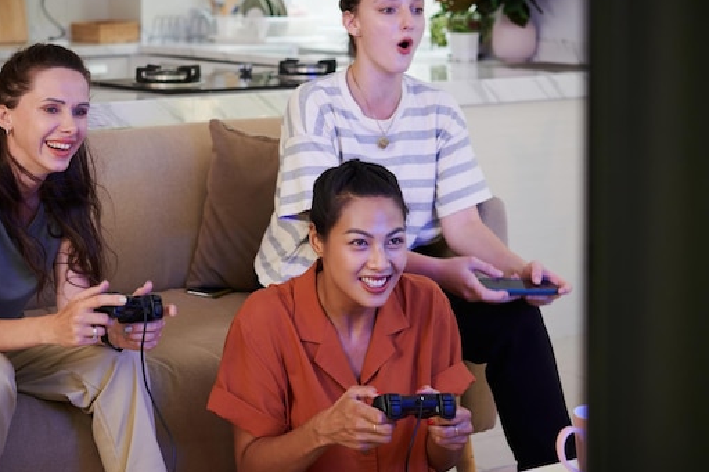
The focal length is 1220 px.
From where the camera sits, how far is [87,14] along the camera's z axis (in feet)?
19.9

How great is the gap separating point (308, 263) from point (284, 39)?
3135 mm

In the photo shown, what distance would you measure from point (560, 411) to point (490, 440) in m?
0.83

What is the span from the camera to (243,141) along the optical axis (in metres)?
2.83

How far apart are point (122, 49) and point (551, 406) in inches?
146

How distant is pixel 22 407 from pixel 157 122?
1.26 metres

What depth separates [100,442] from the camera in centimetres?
213

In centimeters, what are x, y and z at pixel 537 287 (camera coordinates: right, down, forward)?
(35, 10, 233)

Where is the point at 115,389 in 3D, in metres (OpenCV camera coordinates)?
(-0.42, 0.27, 2.13)

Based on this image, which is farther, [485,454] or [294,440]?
[485,454]

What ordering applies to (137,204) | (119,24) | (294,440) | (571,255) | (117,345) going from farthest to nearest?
1. (119,24)
2. (571,255)
3. (137,204)
4. (117,345)
5. (294,440)

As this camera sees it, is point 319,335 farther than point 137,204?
No

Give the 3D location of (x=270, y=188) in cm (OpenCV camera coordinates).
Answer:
(-19, -11, 279)

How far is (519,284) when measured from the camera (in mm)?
2359

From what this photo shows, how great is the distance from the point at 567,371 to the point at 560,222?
0.52m

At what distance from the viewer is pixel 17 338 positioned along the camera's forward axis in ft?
6.55

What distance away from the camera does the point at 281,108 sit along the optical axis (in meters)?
3.39

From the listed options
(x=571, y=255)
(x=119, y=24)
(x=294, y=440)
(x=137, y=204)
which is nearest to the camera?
(x=294, y=440)

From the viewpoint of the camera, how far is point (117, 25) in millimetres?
5621

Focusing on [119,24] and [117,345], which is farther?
[119,24]

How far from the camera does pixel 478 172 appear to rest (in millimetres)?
2616

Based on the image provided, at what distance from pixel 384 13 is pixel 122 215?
29.3 inches

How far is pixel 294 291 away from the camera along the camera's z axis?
1.94 metres
